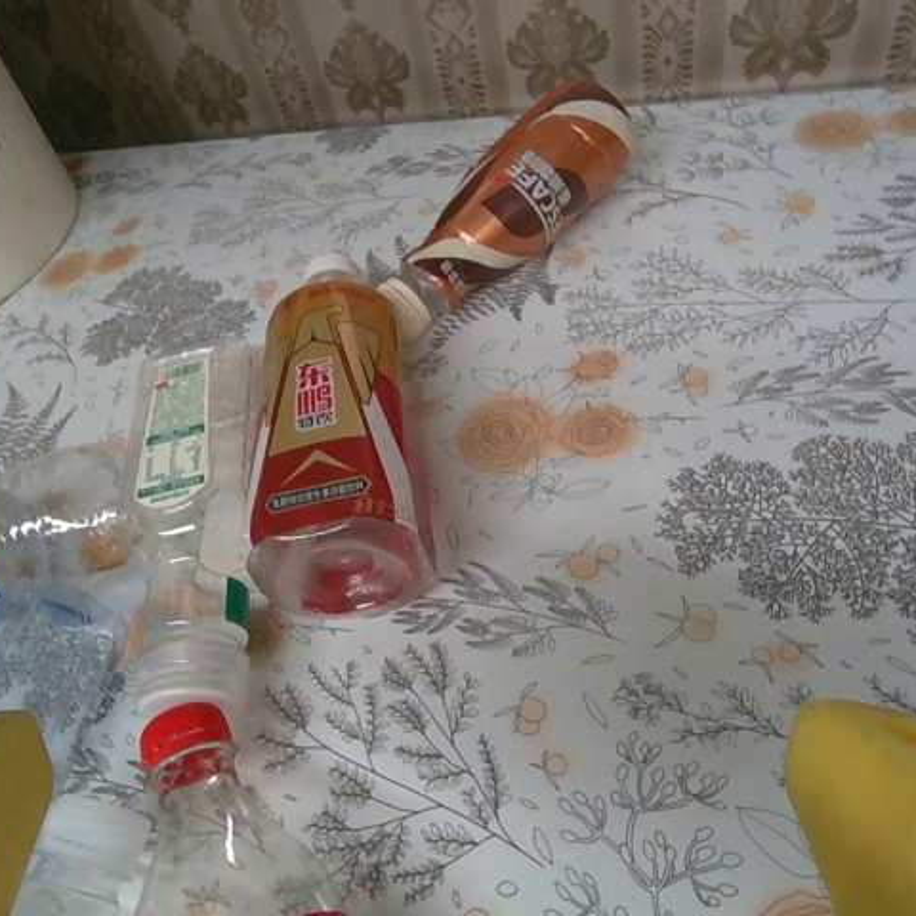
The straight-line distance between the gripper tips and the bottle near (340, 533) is 166 mm.
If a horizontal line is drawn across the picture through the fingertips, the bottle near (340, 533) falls above it.
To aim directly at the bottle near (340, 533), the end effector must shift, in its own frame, down.
